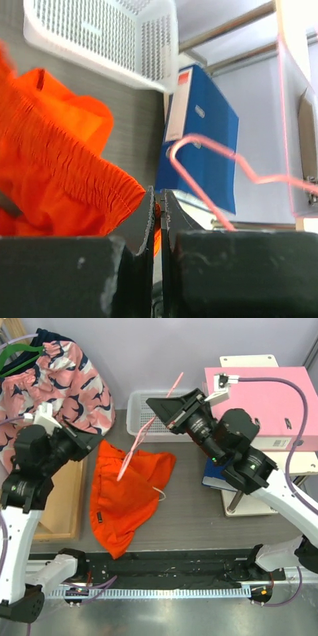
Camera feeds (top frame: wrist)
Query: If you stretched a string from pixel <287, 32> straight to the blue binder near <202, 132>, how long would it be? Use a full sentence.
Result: As the crow flies, pixel <287, 32> to the blue binder near <202, 132> is 10.3 inches.
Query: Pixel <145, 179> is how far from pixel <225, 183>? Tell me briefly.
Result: As the crow flies, pixel <225, 183> to pixel <145, 179> is 8.7 inches.
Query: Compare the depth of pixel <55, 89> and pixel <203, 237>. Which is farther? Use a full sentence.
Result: Of the two, pixel <55, 89> and pixel <203, 237>, the farther is pixel <55, 89>.
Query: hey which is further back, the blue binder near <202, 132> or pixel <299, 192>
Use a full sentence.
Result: In this photo, of the blue binder near <202, 132> and pixel <299, 192>, the more distant one is the blue binder near <202, 132>.
